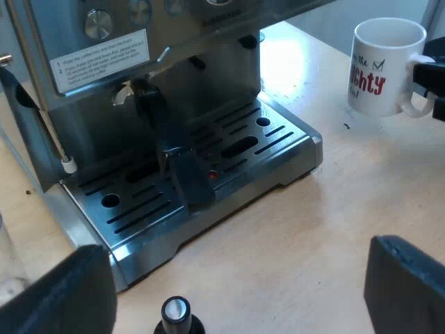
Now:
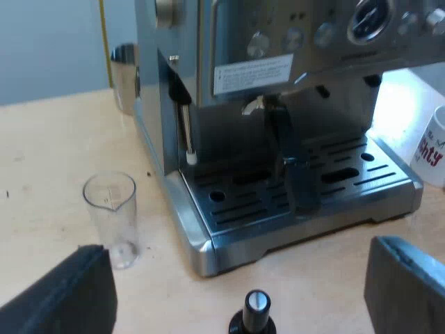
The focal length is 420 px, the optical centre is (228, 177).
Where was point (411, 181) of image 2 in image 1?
[310, 137]
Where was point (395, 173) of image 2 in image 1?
[292, 132]
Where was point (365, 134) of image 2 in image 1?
[257, 98]
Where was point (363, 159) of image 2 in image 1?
[260, 125]
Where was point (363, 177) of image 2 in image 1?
[262, 144]
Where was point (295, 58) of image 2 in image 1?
[149, 33]
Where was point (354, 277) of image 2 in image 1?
[274, 248]
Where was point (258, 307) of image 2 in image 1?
[177, 316]
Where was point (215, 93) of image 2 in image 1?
[62, 91]
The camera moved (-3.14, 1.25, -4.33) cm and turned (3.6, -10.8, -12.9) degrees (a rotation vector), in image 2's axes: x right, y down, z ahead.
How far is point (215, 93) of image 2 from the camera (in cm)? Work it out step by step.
Match in image 1: (62, 91)
Lens distortion: small
Without the rotation = (62, 91) rotated by (-3.6, 10.8, 12.9) degrees = (168, 97)
Disparity in x = 168 - 215 = -47 px
Pixels from centre = 168 - 228 = -60 px
Depth = (focal length * move right - pixels from centre * move ahead) / disparity = (420 * (-3.14) - (-60) * (-4.33)) / (-47) = (-1318.8 - 259.8) / (-47) = -1578.6 / (-47) = 33.6 cm
